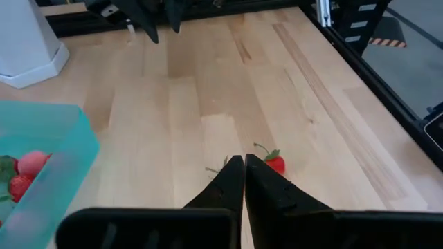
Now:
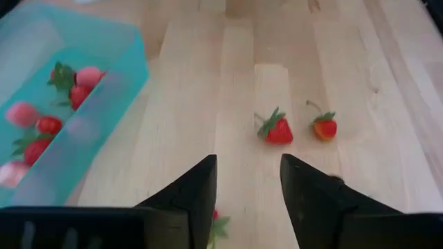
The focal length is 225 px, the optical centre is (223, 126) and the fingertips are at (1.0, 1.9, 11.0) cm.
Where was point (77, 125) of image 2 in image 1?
[19, 219]
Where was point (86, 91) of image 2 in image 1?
[28, 180]
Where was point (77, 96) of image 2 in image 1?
[19, 187]
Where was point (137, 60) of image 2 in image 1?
[84, 137]
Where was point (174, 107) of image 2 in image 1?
[128, 173]
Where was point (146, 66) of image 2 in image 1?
[95, 137]
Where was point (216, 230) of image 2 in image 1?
out of view
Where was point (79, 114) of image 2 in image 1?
[21, 207]
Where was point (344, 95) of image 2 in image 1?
[285, 131]
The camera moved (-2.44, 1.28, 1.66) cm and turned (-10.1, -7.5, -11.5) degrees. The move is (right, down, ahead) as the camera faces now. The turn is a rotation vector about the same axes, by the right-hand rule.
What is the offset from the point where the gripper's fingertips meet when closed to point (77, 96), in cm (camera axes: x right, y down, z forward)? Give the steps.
In image 1: (19, 187)
Lens distortion: small
Corrected for the turn = (19, 187) rotated by (10.1, 7.5, 11.5) degrees = (66, 108)
Disparity in y = 108 - 96 = 12 px
Pixels from centre = 108 - 126 = -18 px
Depth = (focal length * move down - pixels from centre * move ahead) / disparity = (225 * 1.28 - (-18) * 1.66) / 12 = (288 - (-29.88)) / 12 = 317.88 / 12 = 26.5 cm
Right of the camera ~ -17.4 cm
Down from the camera ~ -3.6 cm
Offset = (right, down, depth) - fingertips = (-17.4, -3.6, 26.5) - (1.0, 1.9, 11.0) = (-18.4, -5.5, 15.5) cm
Between the fingers? no
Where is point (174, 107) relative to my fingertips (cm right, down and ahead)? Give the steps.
In image 1: (128, 173)
Lens distortion: small
Corrected for the turn = (128, 173) rotated by (10.1, 7.5, 11.5) degrees = (159, 116)
Disparity in x = 159 - 174 = -15 px
Pixels from centre = 159 - 223 = -64 px
Depth = (focal length * move right - pixels from centre * move ahead) / disparity = (225 * (-2.44) - (-64) * 1.66) / (-15) = (-549 - (-106.24)) / (-15) = -442.76 / (-15) = 29.5 cm
Right of the camera = (x - centre x) * depth / focal length = (174 - 223) * 29.5 / 225 = -6.4 cm
Down from the camera = (y - centre y) * depth / focal length = (107 - 126) * 29.5 / 225 = -2.5 cm
Offset = (right, down, depth) - fingertips = (-6.4, -2.5, 29.5) - (1.0, 1.9, 11.0) = (-7.4, -4.4, 18.5) cm
Between the fingers? no
